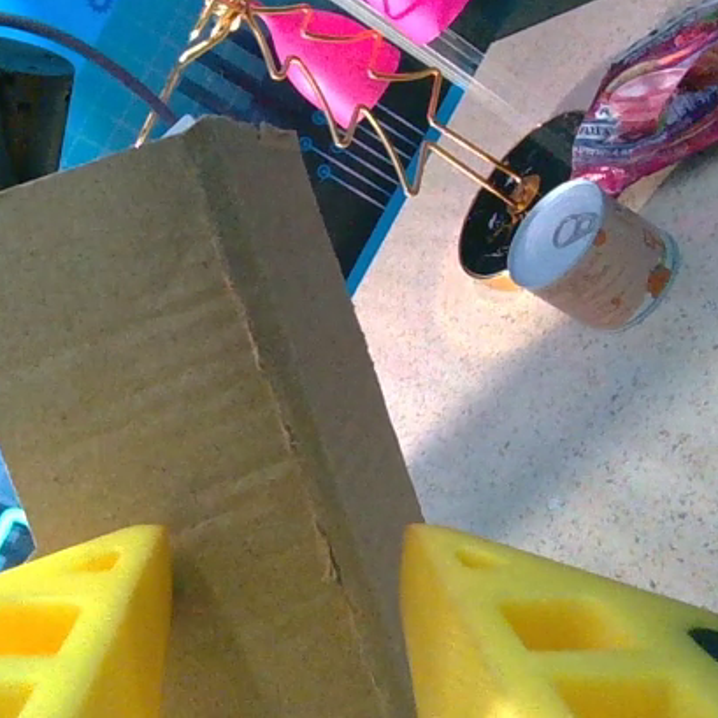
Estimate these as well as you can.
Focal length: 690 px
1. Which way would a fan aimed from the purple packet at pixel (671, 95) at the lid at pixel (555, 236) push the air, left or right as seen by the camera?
left
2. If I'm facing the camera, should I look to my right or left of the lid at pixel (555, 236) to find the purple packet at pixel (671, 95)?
left
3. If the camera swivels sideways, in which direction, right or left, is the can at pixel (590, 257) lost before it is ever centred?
left
